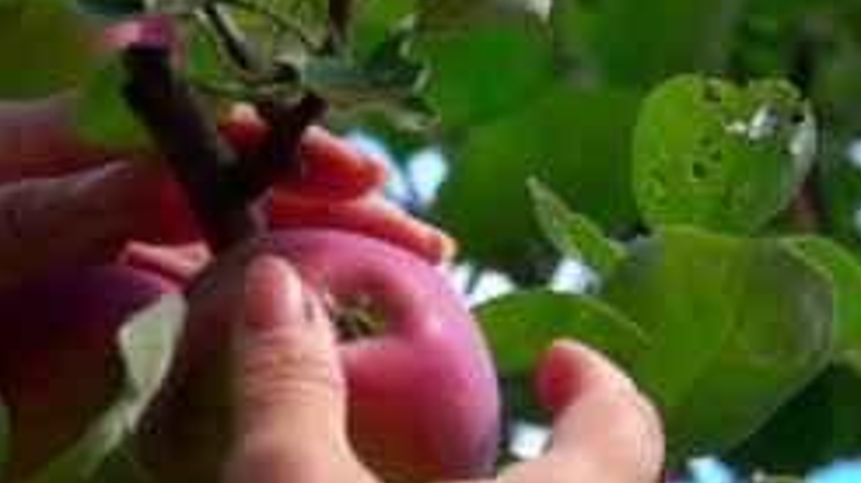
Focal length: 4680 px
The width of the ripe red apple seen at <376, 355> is 6.8 centimetres.
